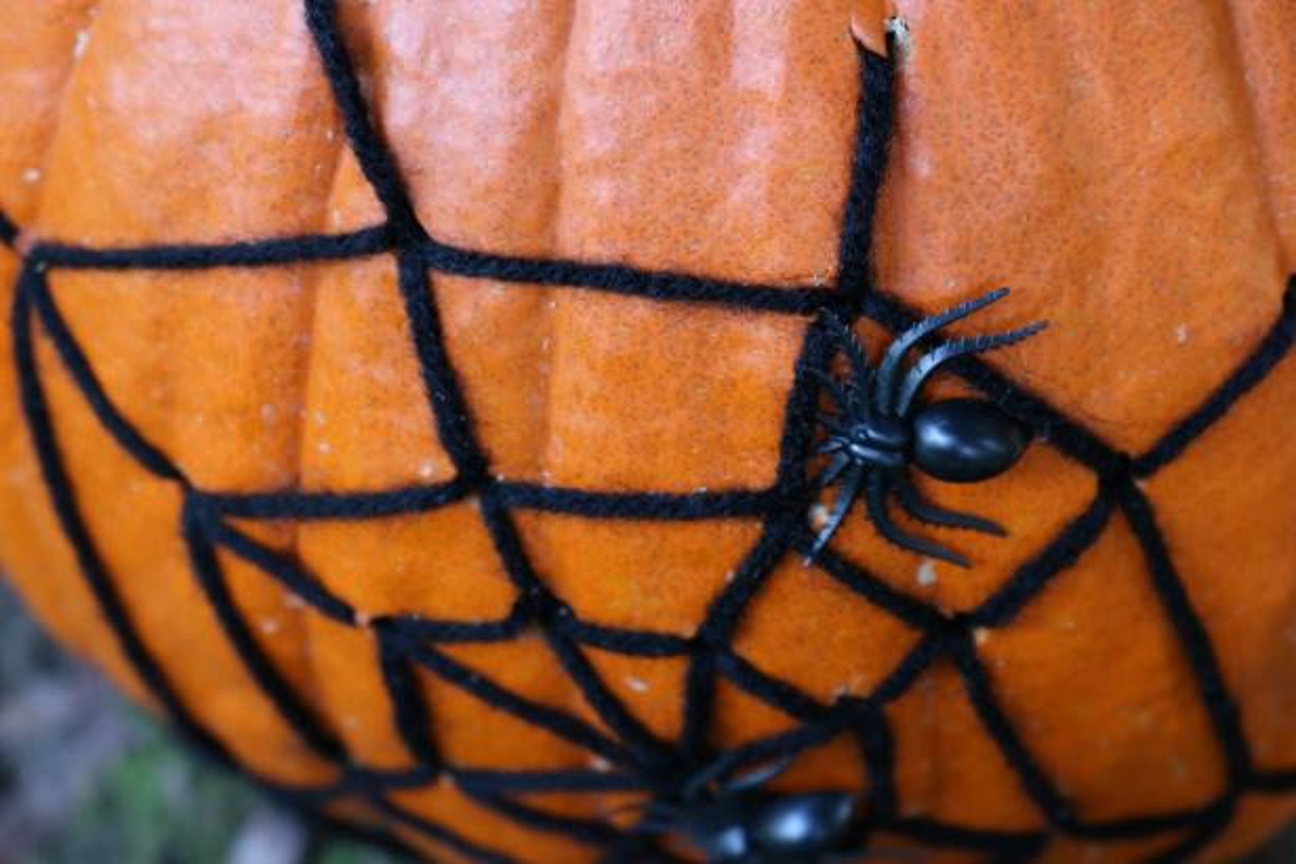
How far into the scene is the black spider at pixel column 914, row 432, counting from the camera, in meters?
Approximately 0.35 m

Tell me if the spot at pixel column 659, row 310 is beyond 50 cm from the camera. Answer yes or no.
No

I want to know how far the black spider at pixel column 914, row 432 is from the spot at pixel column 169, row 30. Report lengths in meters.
Approximately 0.14 m

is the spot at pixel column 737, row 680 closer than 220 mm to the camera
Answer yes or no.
No

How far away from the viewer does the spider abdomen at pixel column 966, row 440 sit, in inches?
Approximately 14 in

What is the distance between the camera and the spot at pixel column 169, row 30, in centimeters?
Approximately 37 cm

